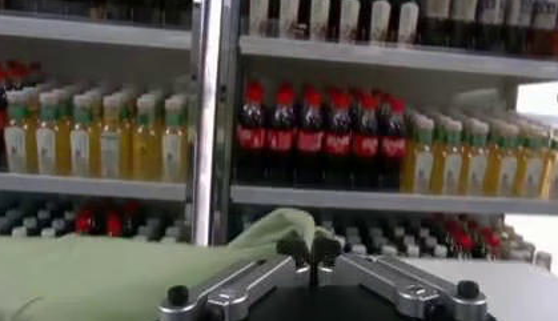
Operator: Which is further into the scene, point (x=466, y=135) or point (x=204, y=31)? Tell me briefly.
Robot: Point (x=466, y=135) is further.
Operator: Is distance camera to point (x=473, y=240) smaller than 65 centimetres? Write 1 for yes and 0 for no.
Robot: 0
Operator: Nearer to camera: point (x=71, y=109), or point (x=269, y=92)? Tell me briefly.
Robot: The nearer one is point (x=71, y=109).
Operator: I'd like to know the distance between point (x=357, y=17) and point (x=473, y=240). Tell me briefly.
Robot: Around 66.1 centimetres.
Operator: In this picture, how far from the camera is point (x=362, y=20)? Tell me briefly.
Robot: Maybe 108.7 centimetres.
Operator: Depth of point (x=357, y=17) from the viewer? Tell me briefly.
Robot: Looks like 105.9 centimetres.
